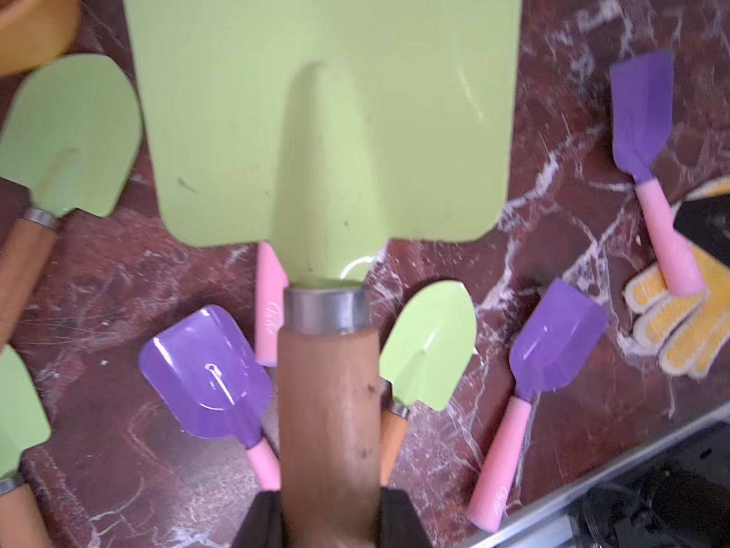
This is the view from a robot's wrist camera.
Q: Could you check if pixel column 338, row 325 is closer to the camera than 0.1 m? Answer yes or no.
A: yes
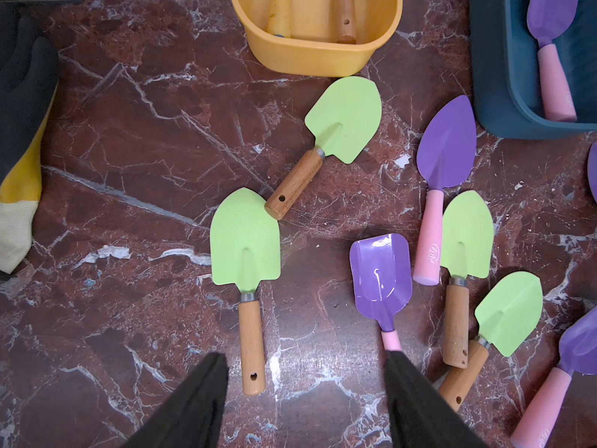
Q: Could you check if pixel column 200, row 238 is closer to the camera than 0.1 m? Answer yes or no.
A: no
